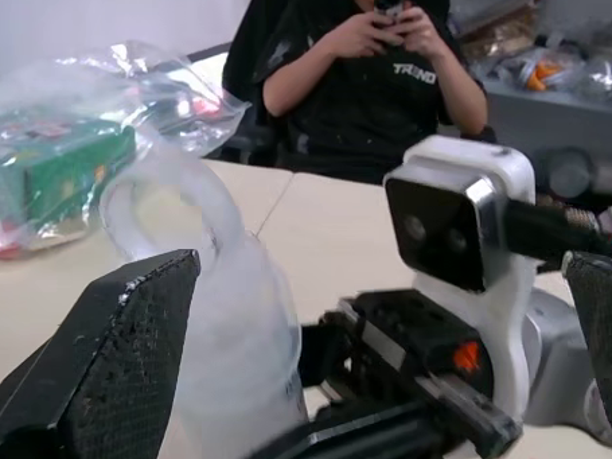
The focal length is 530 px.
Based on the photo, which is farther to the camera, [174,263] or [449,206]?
[449,206]

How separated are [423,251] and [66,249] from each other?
16.48 inches

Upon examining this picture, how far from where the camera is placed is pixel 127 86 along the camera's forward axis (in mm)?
584

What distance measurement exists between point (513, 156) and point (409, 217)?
0.040 m

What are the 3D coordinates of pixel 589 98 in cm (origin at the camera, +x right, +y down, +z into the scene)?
(74.5, -34.3, 135.1)

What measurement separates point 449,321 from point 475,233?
1.39 inches

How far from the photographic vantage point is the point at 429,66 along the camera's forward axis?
1.035 metres

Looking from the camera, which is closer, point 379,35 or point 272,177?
point 272,177

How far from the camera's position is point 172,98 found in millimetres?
612

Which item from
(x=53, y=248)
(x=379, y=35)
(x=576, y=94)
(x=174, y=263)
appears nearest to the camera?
(x=174, y=263)

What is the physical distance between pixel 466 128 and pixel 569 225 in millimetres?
956

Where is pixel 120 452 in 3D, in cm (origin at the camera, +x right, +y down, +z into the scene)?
(-2.4, 2.9, 7.0)

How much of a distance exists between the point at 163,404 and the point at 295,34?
1.052 meters

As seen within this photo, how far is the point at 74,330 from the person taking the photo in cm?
7.0

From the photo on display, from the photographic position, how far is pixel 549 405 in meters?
0.235

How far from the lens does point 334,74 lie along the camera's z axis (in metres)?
1.075

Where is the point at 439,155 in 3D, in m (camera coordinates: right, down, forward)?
(0.046, -0.025, 0.181)

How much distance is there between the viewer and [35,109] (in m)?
0.553

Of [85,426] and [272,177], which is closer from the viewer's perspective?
[85,426]

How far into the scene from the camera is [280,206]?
61.9 cm

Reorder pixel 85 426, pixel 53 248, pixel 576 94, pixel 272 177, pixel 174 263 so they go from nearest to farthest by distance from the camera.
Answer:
pixel 85 426 < pixel 174 263 < pixel 53 248 < pixel 272 177 < pixel 576 94

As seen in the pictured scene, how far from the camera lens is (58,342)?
2.68 inches

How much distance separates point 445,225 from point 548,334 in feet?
0.277
